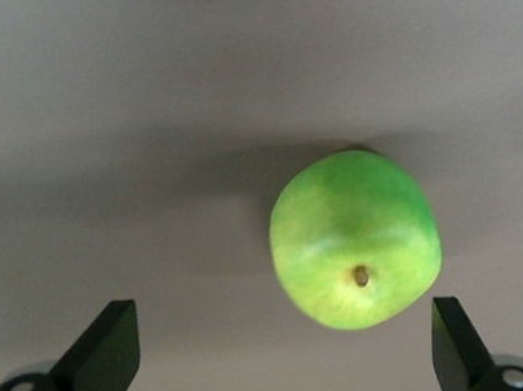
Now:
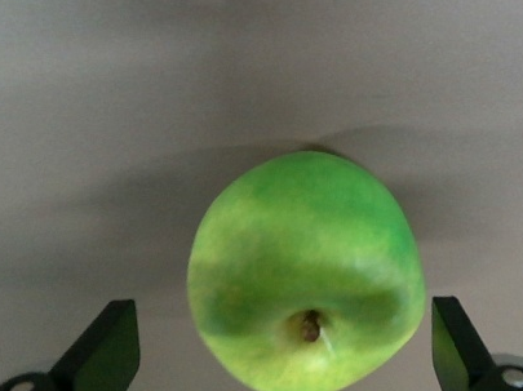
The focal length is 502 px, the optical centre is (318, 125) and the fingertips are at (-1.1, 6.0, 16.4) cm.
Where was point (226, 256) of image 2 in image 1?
[306, 224]
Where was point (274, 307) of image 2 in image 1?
[338, 262]
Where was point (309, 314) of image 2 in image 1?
[361, 267]
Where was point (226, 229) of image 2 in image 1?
[305, 206]
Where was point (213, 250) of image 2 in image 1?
[295, 221]
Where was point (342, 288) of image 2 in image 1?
[388, 249]
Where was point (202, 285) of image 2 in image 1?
[286, 245]
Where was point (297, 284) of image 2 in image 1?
[357, 245]
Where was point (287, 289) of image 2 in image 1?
[349, 249]
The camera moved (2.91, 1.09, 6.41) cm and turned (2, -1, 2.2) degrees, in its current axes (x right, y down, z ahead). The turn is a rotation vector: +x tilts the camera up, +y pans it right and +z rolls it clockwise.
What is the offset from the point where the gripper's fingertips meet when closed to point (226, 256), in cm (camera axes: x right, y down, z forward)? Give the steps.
Match in image 1: (306, 224)
Lens distortion: small
Corrected for the turn = (306, 224) rotated by (-2, 1, -2.2) degrees = (319, 243)
Disparity in x = 319 − 226 = 93 px
Pixels from centre = 319 − 318 = 1 px
Depth = (focal length × move right − pixels from centre × move ahead) / disparity = (502 × 2.91 − 1 × 6.41) / 93 = (1460.82 − 6.41) / 93 = 1454.41 / 93 = 15.6 cm
Right of the camera = (x − centre x) × depth / focal length = (226 − 318) × 15.6 / 502 = -2.9 cm
Down from the camera = (y − centre y) × depth / focal length = (256 − 125) × 15.6 / 502 = 4.1 cm
Offset = (right, down, depth) − fingertips = (-2.9, 4.1, 15.6) − (-1.1, 6.0, 16.4) = (-1.8, -1.9, -0.8) cm
Between the fingers? no
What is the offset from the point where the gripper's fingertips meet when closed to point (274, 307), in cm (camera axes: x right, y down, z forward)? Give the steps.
Match in image 1: (338, 262)
Lens distortion: small
Corrected for the turn = (338, 262) rotated by (-2, 1, -2.2) degrees = (353, 280)
Disparity in x = 353 − 274 = 79 px
Pixels from centre = 353 − 318 = 35 px
Depth = (focal length × move right − pixels from centre × move ahead) / disparity = (502 × 2.91 − 35 × 6.41) / 79 = (1460.82 − 224.35) / 79 = 1236.47 / 79 = 15.7 cm
Right of the camera = (x − centre x) × depth / focal length = (274 − 318) × 15.7 / 502 = -1.4 cm
Down from the camera = (y − centre y) × depth / focal length = (307 − 125) × 15.7 / 502 = 5.7 cm
Offset = (right, down, depth) − fingertips = (-1.4, 5.7, 15.7) − (-1.1, 6.0, 16.4) = (-0.3, -0.3, -0.7) cm
Between the fingers? yes
